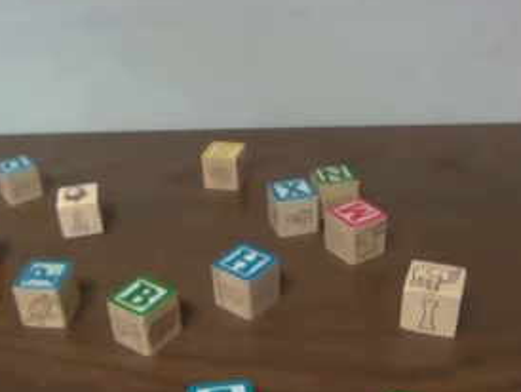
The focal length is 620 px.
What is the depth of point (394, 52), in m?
0.568
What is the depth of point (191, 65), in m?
0.602
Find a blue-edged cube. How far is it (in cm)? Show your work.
Position in the image: (248, 265)
Endpoints: (245, 244), (245, 316)
Size in pixels = 316 - 244 = 72 px
Real size ≈ 4.4 cm
Depth = focal length * real size / size in pixels = 620 * 4.4 / 72 = 37.9 cm
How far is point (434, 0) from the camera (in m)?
0.539
